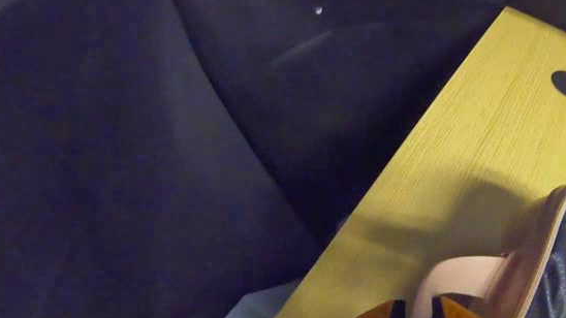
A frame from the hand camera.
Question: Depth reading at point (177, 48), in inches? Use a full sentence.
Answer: From the viewpoint of this photo, point (177, 48) is 14.3 inches away.

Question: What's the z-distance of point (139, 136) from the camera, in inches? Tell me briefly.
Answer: The depth at point (139, 136) is 14.3 inches.

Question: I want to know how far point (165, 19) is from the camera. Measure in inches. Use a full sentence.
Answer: Seen from the camera, point (165, 19) lies at a depth of 13.3 inches.

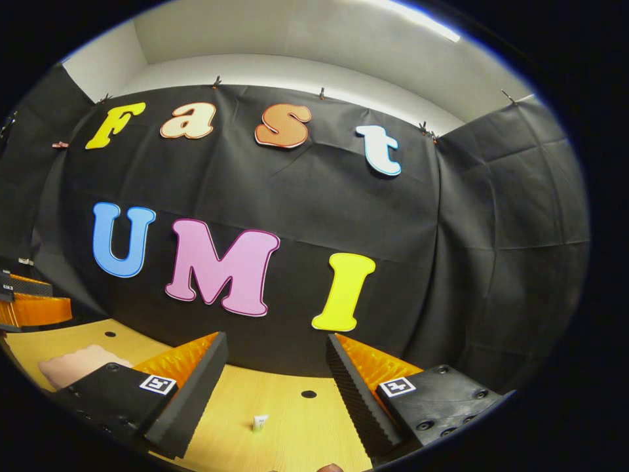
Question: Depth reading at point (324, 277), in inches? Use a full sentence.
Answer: From the viewpoint of this photo, point (324, 277) is 25.6 inches away.

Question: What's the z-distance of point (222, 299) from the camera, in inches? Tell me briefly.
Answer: The depth at point (222, 299) is 23.3 inches.

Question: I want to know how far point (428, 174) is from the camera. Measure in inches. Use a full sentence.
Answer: Seen from the camera, point (428, 174) lies at a depth of 30.3 inches.

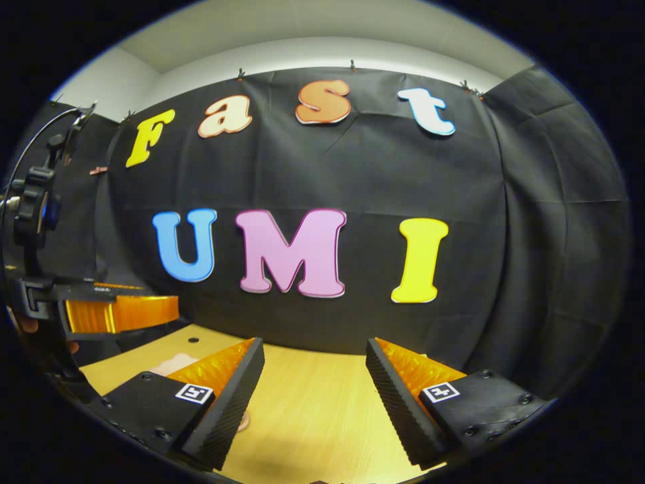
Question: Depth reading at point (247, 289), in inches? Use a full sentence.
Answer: From the viewpoint of this photo, point (247, 289) is 27.9 inches away.

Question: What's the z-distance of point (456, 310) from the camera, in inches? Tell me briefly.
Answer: The depth at point (456, 310) is 24.8 inches.

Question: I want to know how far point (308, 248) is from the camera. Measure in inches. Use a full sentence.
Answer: Seen from the camera, point (308, 248) lies at a depth of 25.8 inches.

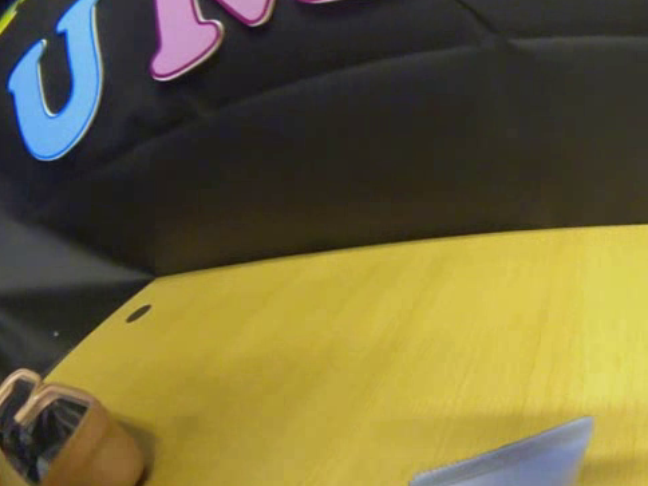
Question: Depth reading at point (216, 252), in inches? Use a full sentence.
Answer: From the viewpoint of this photo, point (216, 252) is 26.4 inches away.

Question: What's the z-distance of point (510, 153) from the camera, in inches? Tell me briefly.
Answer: The depth at point (510, 153) is 14.9 inches.

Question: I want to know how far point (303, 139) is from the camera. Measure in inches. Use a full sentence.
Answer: Seen from the camera, point (303, 139) lies at a depth of 18.4 inches.

